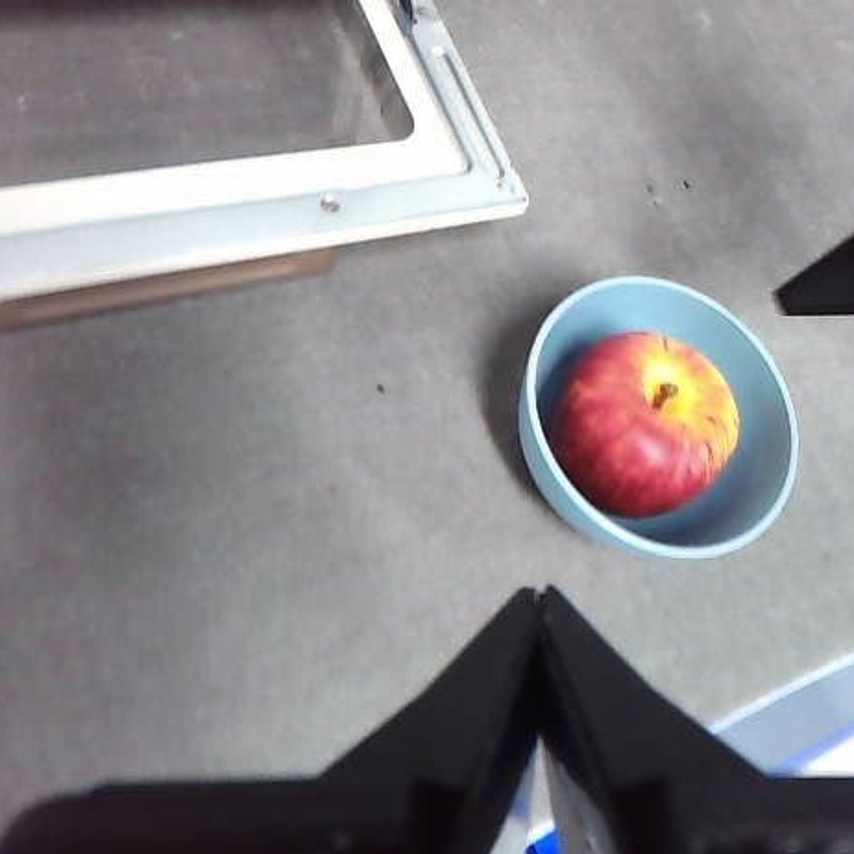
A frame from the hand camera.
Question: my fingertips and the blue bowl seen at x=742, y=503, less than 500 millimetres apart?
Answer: yep

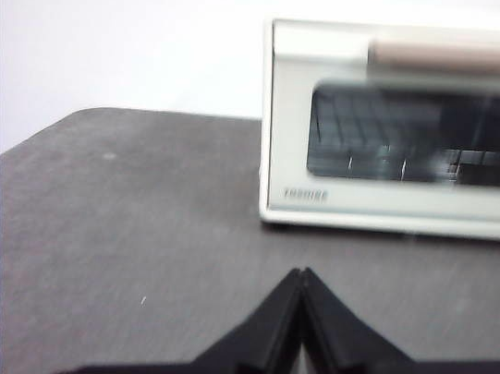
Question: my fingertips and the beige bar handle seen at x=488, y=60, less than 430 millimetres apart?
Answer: yep

